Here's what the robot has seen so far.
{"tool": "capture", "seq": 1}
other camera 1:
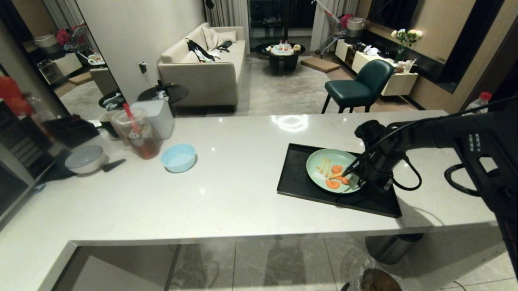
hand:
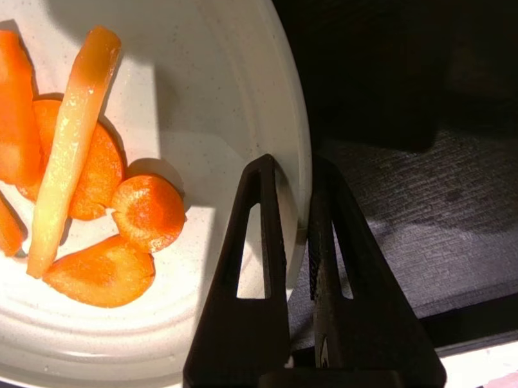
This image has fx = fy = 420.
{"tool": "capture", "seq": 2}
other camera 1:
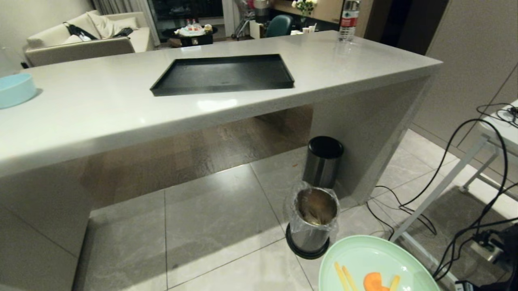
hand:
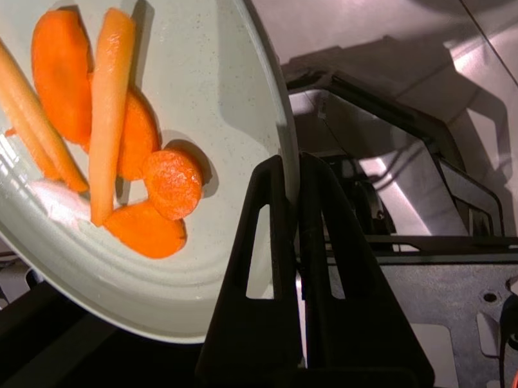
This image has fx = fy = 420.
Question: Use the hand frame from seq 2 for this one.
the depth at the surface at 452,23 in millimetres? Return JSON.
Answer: {"estimate_mm": 665}

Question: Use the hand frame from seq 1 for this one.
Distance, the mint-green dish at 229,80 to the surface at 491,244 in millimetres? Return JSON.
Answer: {"estimate_mm": 107}

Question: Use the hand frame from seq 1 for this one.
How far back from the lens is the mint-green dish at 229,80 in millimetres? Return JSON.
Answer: {"estimate_mm": 125}

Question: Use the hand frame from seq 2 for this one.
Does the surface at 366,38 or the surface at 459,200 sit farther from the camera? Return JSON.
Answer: {"estimate": "surface at 366,38"}

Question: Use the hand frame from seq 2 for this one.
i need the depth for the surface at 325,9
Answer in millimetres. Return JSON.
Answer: {"estimate_mm": 728}

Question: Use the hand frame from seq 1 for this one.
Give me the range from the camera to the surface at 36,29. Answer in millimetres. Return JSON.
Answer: {"estimate_mm": 125}

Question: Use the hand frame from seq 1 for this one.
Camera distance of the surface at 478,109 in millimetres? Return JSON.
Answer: {"estimate_mm": 127}

